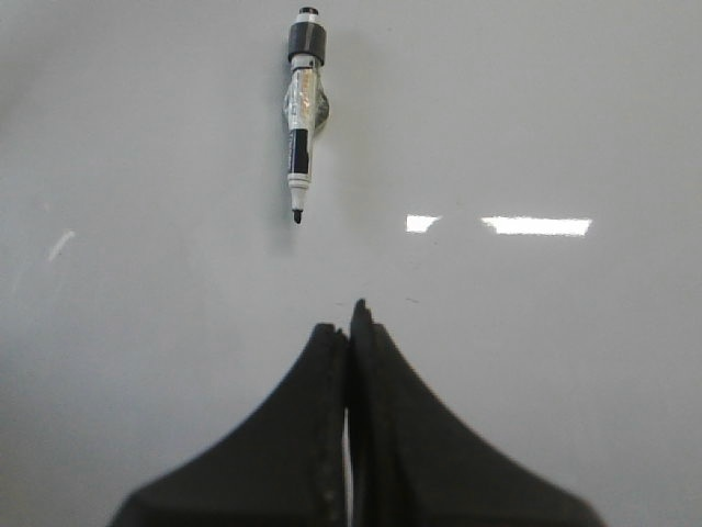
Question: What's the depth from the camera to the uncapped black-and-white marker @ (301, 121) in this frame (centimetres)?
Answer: Roughly 33.5 cm.

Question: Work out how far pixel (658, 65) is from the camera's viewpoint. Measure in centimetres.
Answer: Roughly 34.9 cm.

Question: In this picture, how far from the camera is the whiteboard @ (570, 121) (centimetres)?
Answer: Roughly 35.0 cm.

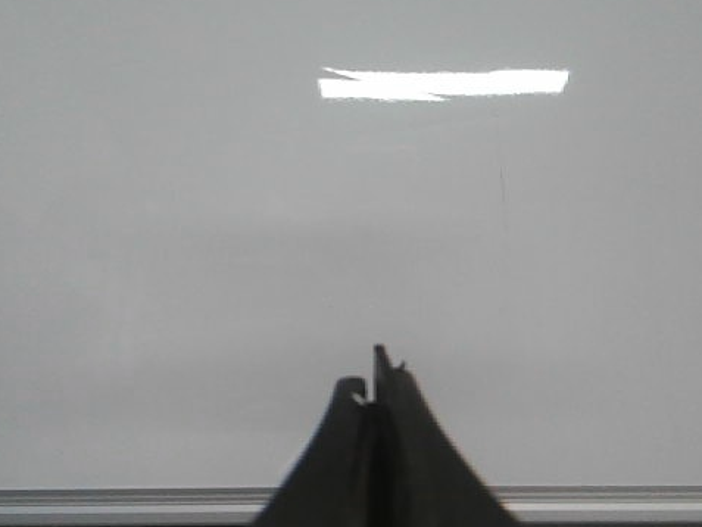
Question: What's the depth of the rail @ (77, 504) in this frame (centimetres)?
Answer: Roughly 38.9 cm.

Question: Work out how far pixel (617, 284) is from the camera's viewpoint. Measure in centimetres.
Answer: Roughly 34.7 cm.

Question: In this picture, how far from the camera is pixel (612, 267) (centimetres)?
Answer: Roughly 34.6 cm.

